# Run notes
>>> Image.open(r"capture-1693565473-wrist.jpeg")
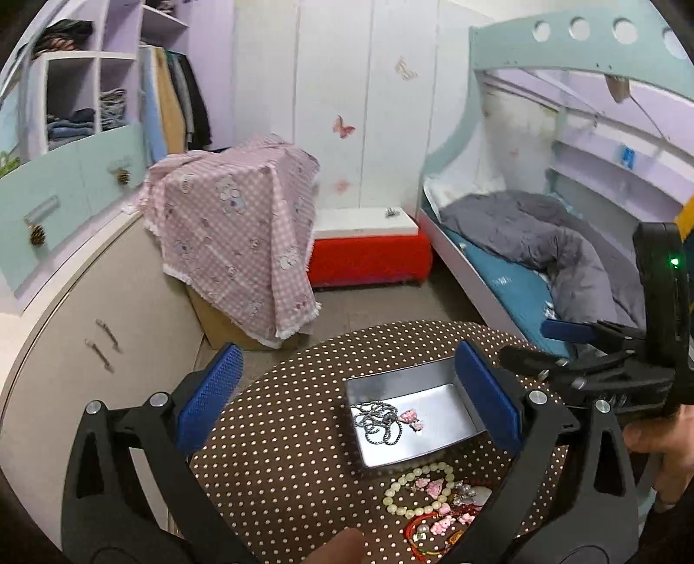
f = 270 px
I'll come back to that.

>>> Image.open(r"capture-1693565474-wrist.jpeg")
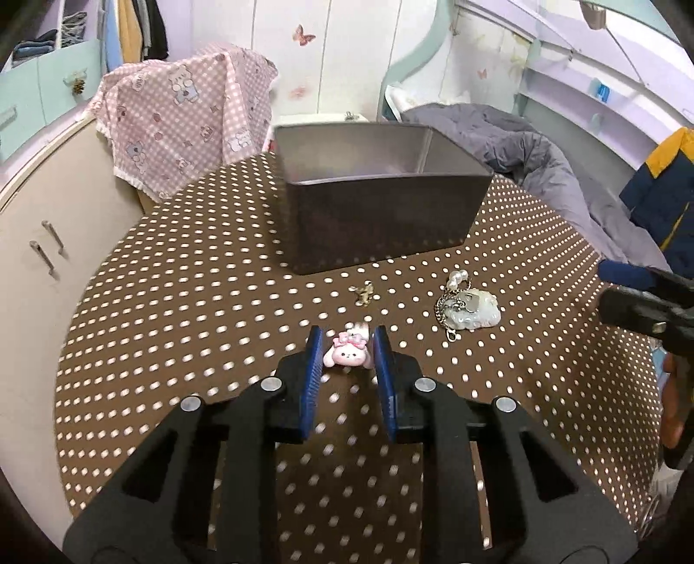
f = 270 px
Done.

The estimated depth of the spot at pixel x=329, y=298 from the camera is 16.2cm.
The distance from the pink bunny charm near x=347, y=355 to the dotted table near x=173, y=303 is 11.5cm.
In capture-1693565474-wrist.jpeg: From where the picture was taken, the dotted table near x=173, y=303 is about 14.4cm away.
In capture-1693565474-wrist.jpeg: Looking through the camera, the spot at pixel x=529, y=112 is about 146.4cm away.
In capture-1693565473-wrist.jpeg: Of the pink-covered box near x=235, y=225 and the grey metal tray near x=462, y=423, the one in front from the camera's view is the grey metal tray.
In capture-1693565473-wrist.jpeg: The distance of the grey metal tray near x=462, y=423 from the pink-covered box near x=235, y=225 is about 80.7cm.
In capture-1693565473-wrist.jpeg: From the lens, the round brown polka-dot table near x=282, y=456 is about 22.1cm away.
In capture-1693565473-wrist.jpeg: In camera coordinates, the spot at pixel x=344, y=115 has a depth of 129.4cm.
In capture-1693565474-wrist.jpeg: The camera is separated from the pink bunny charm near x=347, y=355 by 12.3cm.
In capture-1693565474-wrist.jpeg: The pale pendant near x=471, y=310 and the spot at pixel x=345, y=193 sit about 10.2cm from each other.
